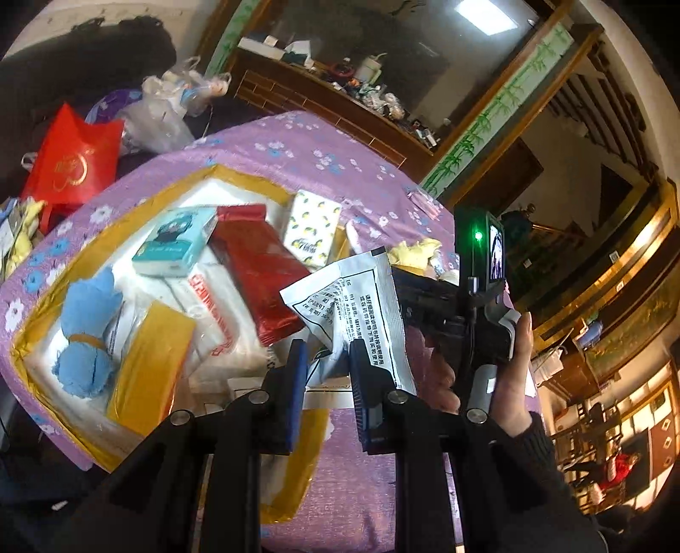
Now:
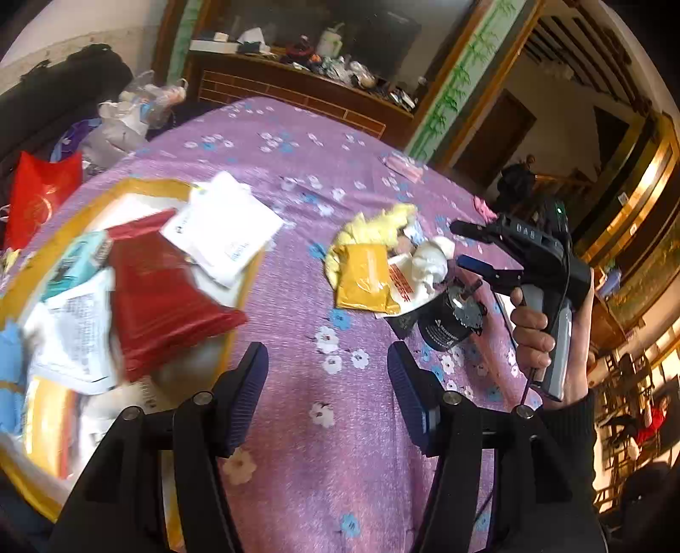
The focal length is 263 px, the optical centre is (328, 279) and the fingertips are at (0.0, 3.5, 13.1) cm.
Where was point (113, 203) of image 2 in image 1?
[199, 184]
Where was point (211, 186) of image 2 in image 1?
[310, 197]
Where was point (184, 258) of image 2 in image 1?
[289, 251]
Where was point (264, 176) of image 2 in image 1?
[327, 192]
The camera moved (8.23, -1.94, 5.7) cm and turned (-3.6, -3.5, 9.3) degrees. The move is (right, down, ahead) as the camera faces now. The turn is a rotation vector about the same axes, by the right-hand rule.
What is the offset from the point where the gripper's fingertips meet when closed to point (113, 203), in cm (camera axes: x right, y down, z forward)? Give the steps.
In image 1: (199, 184)
Lens distortion: too large to triangulate
Depth by eye ≈ 20.0 cm
Right of the camera ≈ -22.8 cm
Down from the camera ≈ -8.1 cm
From the fingertips = (right, down, depth) - fingertips = (-22.8, -8.1, 20.0) - (0.0, 3.5, 13.1) = (-22.8, -11.6, 6.9) cm
Would closing now pinch that exact spot? no
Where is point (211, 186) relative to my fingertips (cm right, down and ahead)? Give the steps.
In image 1: (310, 197)
Lens distortion: too large to triangulate
Depth by eye ≈ 19.7 cm
Right of the camera ≈ -9.9 cm
Down from the camera ≈ -7.8 cm
From the fingertips = (right, down, depth) - fingertips = (-9.9, -7.8, 19.7) - (0.0, 3.5, 13.1) = (-9.9, -11.3, 6.6) cm
Would closing now pinch that exact spot? no
